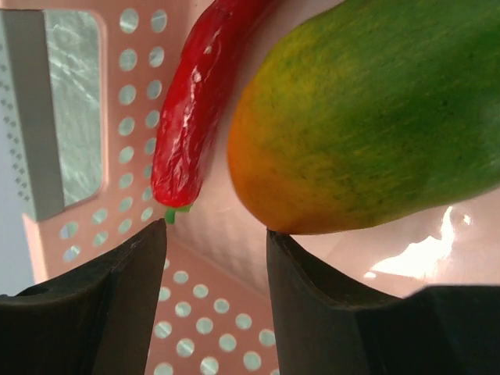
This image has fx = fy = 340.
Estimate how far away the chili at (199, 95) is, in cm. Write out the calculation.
Real size ≈ 2.6 cm
Edges: (171, 85), (226, 106)
Size in pixels = √((226 - 171)² + (106 - 85)²) = 59 px
Distance from the camera = focal length × real size / size in pixels = 340 × 2.6 / 59 = 15.0 cm
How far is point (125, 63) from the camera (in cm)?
14.5
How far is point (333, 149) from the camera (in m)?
0.098
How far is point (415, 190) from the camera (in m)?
0.097
